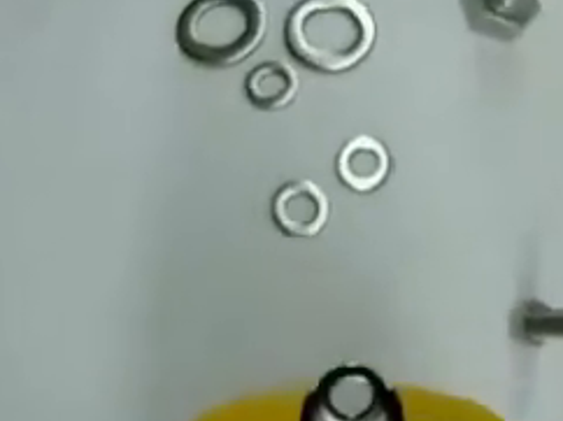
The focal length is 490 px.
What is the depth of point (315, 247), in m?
0.16
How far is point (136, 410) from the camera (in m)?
0.14
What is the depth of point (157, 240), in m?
0.16
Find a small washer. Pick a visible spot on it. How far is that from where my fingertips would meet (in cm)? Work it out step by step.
Where the fingertips would meet: pixel (349, 398), depth ≈ 12.5 cm
Small washer: pixel (361, 145), depth ≈ 17.2 cm
Ahead = object depth − fingertip depth = 17.2 − 12.5 = 4.7 cm
Right of the fingertips ≈ 0.5 cm
Down from the fingertips ≈ -7.1 cm
Total distance = √(ahead² + right² + down²) = √(4.7² + 0.5² + (-7.1)²) = 8.5 cm
